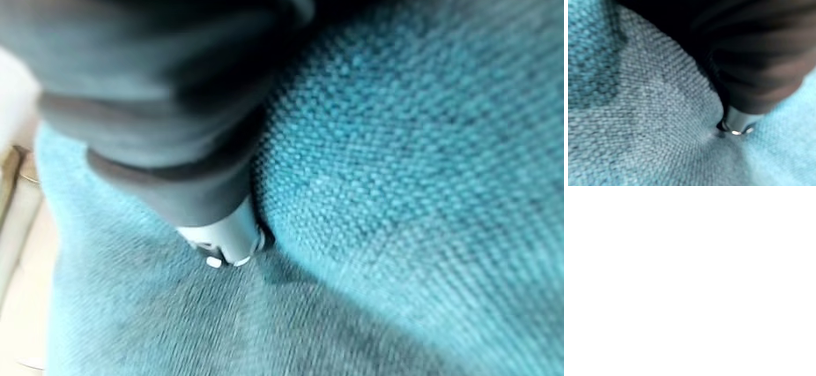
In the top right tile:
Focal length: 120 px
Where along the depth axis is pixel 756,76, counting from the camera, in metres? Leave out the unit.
0.050
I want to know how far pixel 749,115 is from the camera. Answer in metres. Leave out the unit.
0.077
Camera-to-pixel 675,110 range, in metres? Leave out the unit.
0.064
